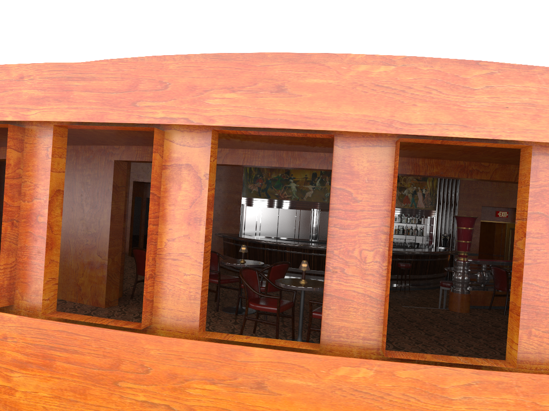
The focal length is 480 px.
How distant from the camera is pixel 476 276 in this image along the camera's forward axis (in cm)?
853

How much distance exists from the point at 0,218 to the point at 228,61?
9.98 meters

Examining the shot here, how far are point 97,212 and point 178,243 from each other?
11.9ft

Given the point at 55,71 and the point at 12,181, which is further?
the point at 12,181

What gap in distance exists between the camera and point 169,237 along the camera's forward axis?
11.5 ft

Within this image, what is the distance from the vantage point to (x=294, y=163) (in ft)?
19.1

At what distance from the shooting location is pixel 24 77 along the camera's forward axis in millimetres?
3579

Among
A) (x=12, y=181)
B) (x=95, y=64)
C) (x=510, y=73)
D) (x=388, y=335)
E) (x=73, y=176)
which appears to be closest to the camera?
(x=510, y=73)

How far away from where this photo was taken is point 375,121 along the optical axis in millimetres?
3061

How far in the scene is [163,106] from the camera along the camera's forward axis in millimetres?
3284

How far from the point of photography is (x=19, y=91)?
11.8ft

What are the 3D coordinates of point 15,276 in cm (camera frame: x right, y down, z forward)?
(-210, 53, 385)

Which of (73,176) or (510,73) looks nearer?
(510,73)

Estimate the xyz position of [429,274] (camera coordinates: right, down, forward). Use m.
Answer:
(4.33, 1.75, 13.25)

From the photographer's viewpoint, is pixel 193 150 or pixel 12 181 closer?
pixel 193 150

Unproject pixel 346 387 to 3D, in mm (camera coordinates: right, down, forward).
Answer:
(464, 1140, 3081)

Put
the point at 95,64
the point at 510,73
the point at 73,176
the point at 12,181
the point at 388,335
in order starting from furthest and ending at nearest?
1. the point at 73,176
2. the point at 388,335
3. the point at 12,181
4. the point at 95,64
5. the point at 510,73

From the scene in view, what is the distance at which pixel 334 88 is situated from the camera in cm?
308

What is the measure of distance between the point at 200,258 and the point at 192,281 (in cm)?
18

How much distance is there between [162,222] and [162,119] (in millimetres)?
757

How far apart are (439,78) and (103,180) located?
4981mm

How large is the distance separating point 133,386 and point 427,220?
44.8 ft

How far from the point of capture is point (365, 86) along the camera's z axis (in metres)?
3.07
